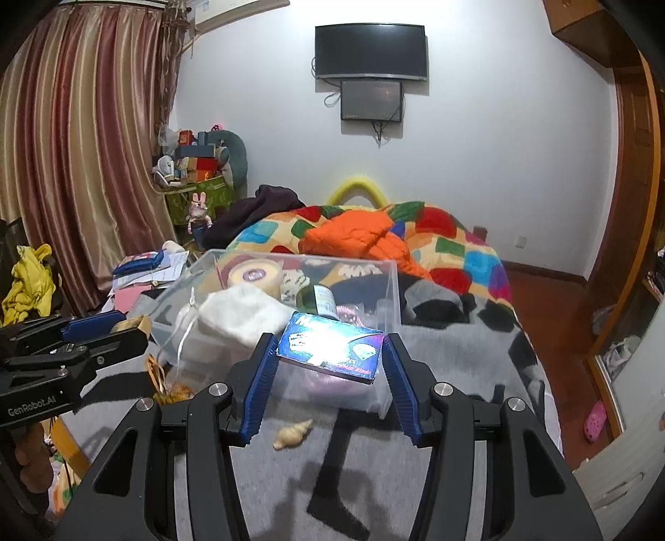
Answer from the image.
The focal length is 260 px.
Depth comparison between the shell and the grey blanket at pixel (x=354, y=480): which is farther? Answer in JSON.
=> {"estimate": "shell"}
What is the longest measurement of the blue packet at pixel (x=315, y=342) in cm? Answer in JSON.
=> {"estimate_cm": 4.7}
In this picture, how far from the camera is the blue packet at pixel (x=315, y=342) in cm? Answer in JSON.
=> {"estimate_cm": 11.8}
